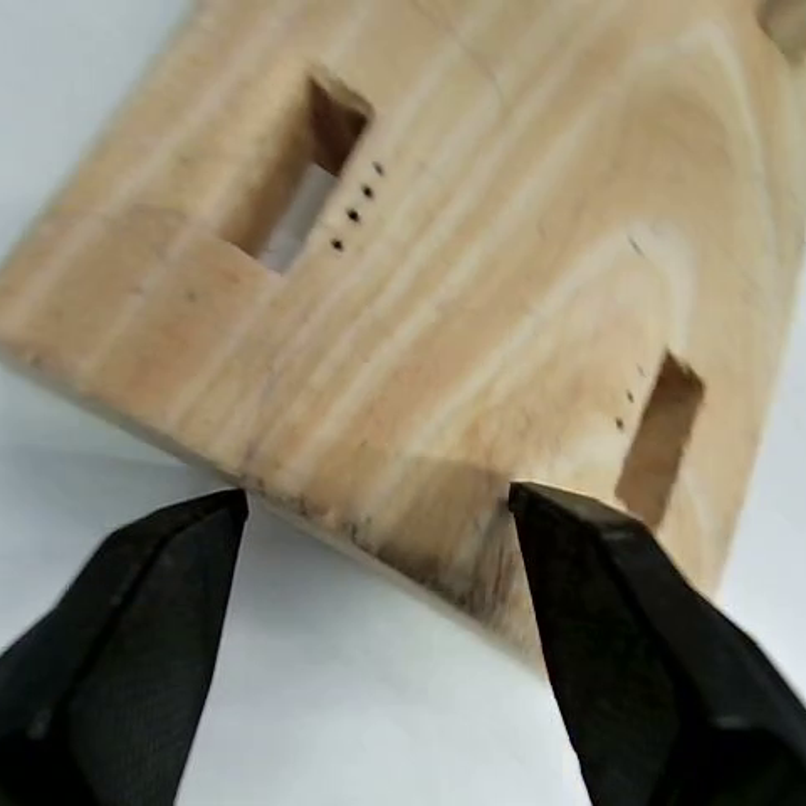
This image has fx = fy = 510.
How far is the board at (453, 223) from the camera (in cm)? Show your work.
Actual span: about 15.9 cm
Edge pixels: (160, 59), (769, 401)
Span in pixels = sqrt((769 - 160)^2 + (401 - 59)^2) = 698 px
Distance from the camera = focal length * actual span / span in pixels = 510 * 15.9 / 698 = 11.6 cm
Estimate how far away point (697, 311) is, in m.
0.13
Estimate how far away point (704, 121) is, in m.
0.13
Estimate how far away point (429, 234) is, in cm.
10.5
